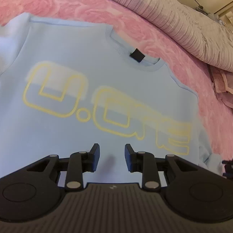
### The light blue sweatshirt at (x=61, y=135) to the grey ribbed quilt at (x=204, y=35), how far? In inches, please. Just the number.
28.3

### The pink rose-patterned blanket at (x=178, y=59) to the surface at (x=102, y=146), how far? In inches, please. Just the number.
16.5

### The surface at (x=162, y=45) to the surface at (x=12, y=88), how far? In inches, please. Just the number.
17.5

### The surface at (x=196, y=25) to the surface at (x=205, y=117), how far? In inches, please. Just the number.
18.1

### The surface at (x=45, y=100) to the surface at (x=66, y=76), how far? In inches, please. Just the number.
2.3

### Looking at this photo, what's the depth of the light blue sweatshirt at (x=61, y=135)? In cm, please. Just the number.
17.6

